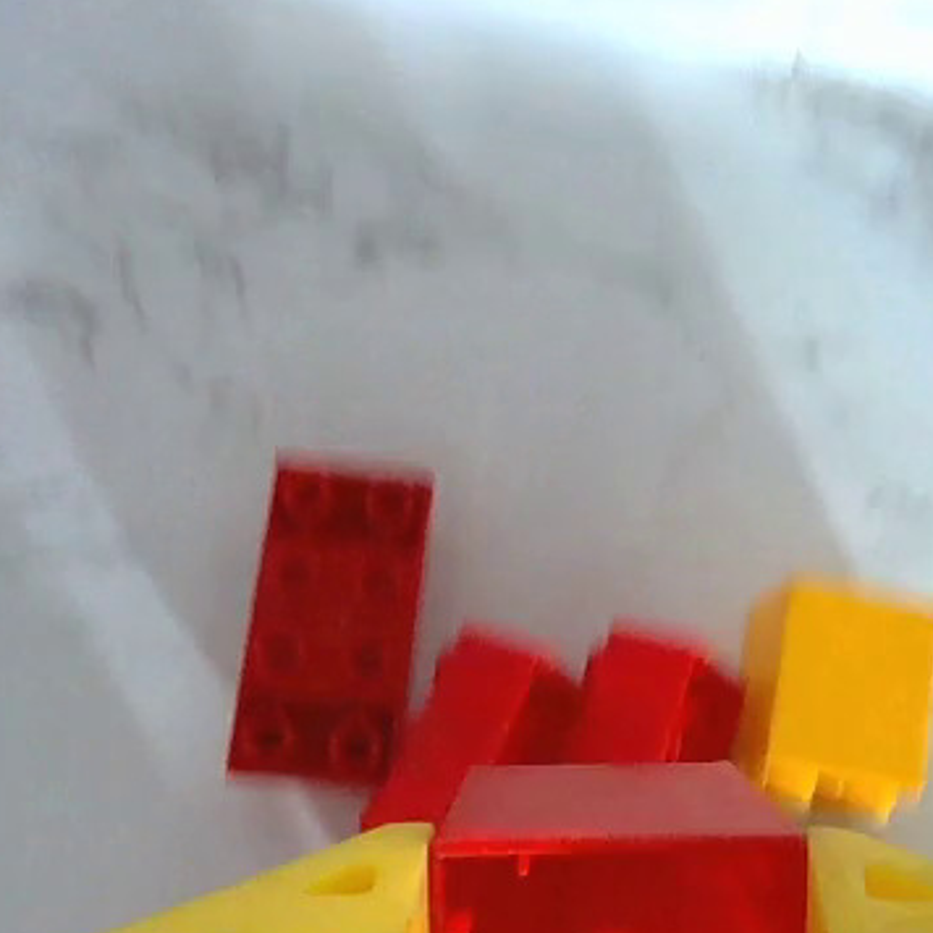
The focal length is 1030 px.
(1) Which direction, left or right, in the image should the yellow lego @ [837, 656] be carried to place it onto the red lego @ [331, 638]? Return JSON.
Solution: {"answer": "left"}
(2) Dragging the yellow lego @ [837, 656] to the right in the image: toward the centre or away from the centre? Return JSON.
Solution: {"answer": "away from the centre"}
